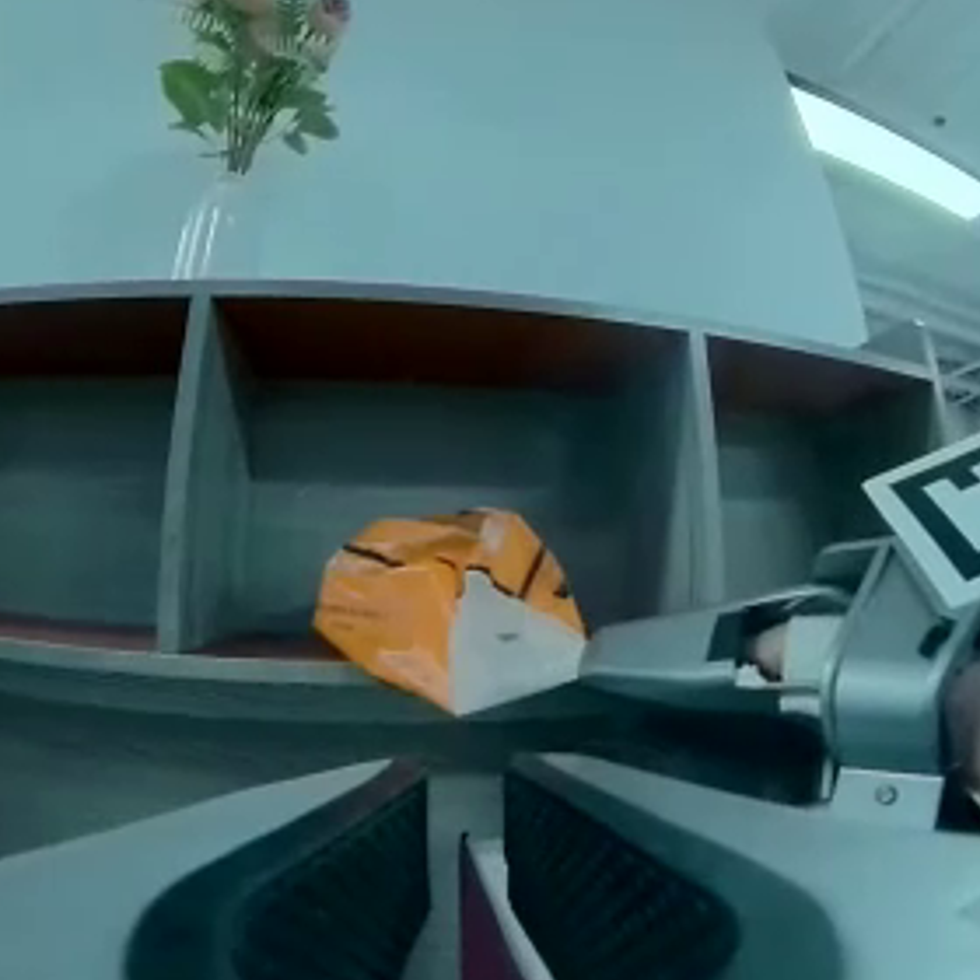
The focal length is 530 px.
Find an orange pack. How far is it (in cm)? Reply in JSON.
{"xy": [460, 610], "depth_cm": 25.1}
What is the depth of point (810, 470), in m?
0.475
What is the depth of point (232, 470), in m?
0.352
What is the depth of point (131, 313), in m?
0.297
